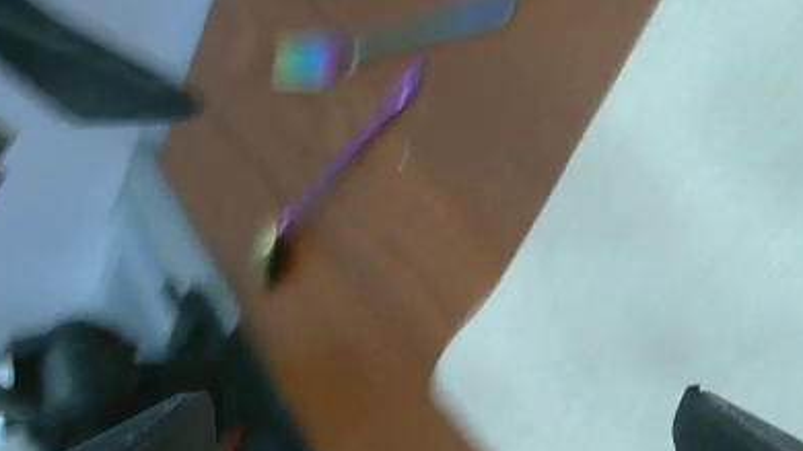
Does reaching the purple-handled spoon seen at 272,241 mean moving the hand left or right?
left
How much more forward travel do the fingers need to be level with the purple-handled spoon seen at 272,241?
311 millimeters
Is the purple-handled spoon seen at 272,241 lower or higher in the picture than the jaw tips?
higher
